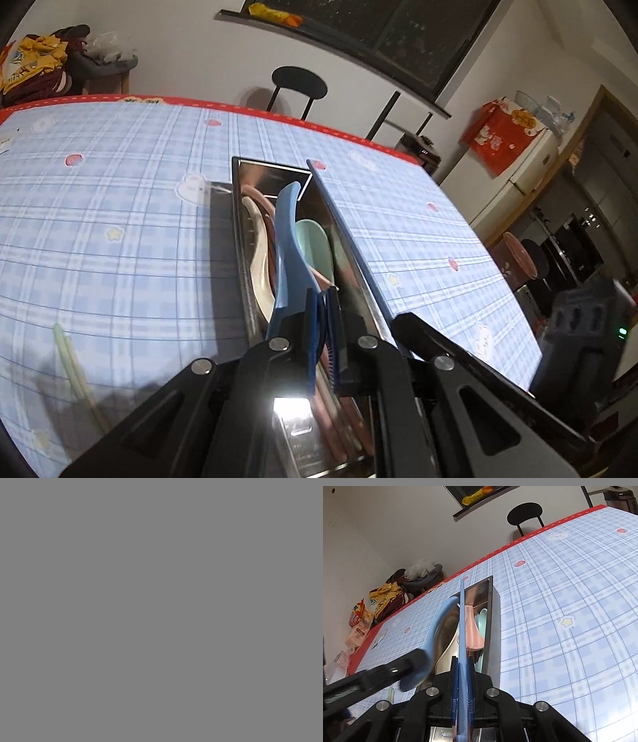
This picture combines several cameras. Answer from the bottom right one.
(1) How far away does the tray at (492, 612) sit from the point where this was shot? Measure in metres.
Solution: 0.206 metres, roughly.
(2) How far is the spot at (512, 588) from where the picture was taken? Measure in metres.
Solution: Approximately 0.290 metres.
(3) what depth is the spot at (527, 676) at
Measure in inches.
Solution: 6.1 inches from the camera.
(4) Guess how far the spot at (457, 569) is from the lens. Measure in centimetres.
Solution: Depth: 129.4 centimetres.
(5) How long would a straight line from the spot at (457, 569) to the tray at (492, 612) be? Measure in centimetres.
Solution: It comes to 116.6 centimetres.
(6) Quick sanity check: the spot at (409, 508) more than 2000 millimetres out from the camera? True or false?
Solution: False
